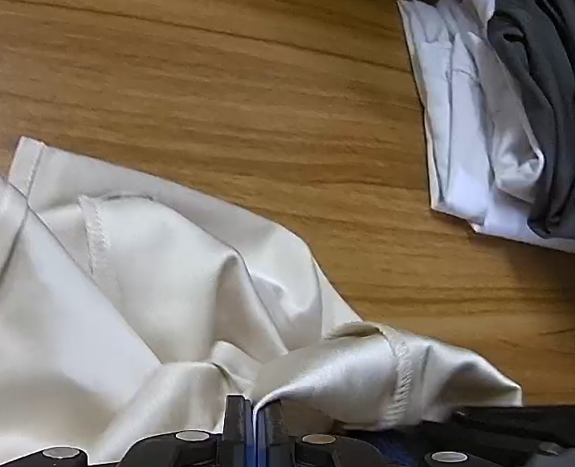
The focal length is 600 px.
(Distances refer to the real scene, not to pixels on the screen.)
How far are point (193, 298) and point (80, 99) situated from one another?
0.127 meters

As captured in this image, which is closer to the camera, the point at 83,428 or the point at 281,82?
the point at 83,428

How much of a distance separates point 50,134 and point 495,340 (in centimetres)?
28.8

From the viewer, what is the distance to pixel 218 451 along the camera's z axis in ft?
0.340

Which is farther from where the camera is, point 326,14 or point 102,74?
point 326,14

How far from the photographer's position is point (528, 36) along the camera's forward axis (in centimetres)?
33.4

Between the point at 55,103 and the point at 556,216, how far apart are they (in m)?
0.294

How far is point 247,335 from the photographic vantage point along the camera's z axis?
0.236 meters

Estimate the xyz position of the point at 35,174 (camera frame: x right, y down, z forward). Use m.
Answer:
(-0.097, -0.024, 0.219)

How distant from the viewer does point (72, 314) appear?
8.00 inches

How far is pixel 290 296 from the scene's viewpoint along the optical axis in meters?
0.276

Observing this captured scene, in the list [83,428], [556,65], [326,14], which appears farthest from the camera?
[326,14]

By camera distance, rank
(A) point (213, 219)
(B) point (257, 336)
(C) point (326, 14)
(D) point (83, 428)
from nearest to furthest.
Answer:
(D) point (83, 428), (B) point (257, 336), (A) point (213, 219), (C) point (326, 14)

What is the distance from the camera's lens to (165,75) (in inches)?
12.26

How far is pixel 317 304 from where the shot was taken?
0.285m

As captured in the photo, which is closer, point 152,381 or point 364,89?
point 152,381

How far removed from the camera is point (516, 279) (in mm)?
394

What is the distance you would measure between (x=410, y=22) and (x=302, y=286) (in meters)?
0.246

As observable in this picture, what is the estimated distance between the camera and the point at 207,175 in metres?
0.303

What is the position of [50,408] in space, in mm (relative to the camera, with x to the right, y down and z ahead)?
(-84, 61, 194)

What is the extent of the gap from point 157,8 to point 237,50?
0.053 m

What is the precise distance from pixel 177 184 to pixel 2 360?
0.119 meters

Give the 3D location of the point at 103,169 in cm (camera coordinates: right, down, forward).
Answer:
(-7.5, -2.7, 23.8)
